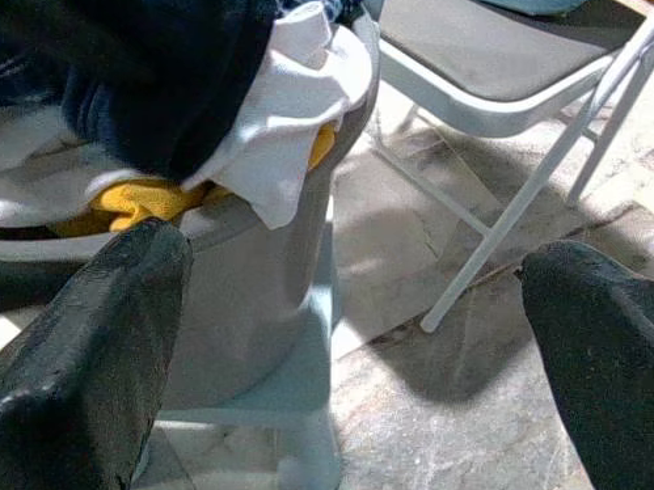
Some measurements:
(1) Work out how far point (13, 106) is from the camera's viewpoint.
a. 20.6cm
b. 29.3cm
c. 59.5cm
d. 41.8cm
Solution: a. 20.6cm
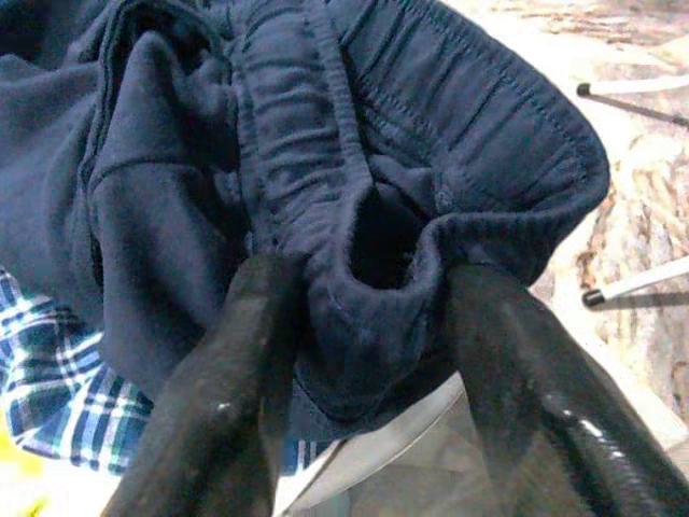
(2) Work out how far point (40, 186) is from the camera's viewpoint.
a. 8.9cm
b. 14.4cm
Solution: b. 14.4cm
